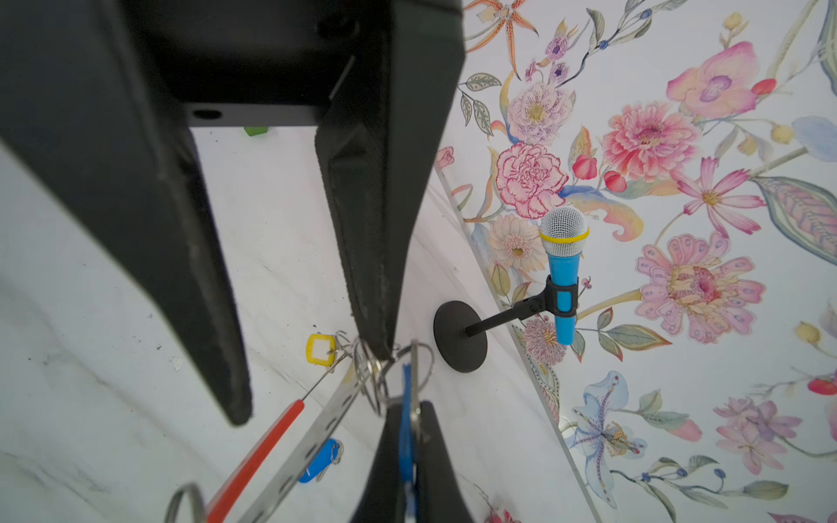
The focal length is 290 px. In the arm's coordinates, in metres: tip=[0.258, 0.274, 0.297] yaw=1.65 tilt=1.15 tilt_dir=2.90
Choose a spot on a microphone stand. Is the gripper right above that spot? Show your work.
Microphone stand: at (460, 329)
Going straight down, the gripper lands at: (240, 441)
Offset right in the picture: about 0.302 m
Offset up in the picture: about 0.156 m
Picture right, in the arm's axes = (cos(yaw), sin(yaw)) = (cos(1.65), sin(1.65)) = (-0.079, 0.997)
Picture up, in the arm's axes = (-sin(yaw), cos(yaw)) = (-0.997, -0.079)
Move = offset right * picture right + offset up * picture up = 0.302 * (-0.079, 0.997) + 0.156 * (-0.997, -0.079) = (-0.179, 0.289) m
Goal = tip + move = (0.258, 0.274) + (-0.179, 0.289) = (0.079, 0.563) m
Distance to move = sqrt((-0.179)^2 + 0.289^2) = 0.340 m
Lined up (within 0.02 m)? 0.340 >= 0.02, so no
